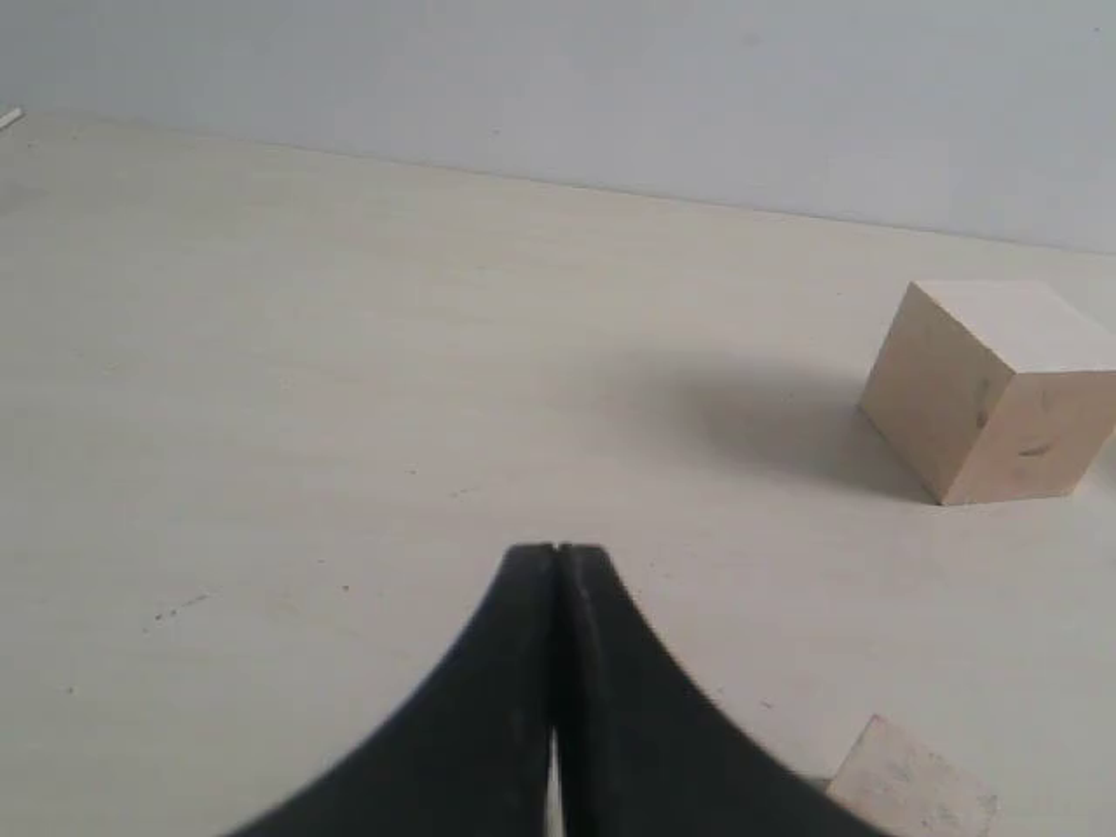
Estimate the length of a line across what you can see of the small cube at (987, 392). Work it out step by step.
Real size: about 10.9 cm
Edge pixels: (987, 281), (987, 501)
Size in pixels = 501 - 281 = 220 px
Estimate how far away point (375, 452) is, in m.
0.390
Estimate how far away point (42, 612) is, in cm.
30.2
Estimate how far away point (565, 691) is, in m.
0.097
